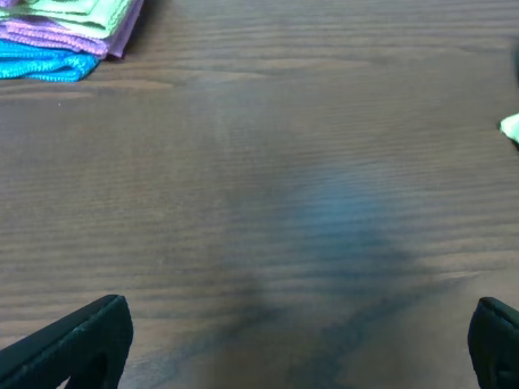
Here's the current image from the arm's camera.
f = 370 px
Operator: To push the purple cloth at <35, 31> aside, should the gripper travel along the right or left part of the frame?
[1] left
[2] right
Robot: 1
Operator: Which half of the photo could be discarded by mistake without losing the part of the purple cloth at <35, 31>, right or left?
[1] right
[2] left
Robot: 1
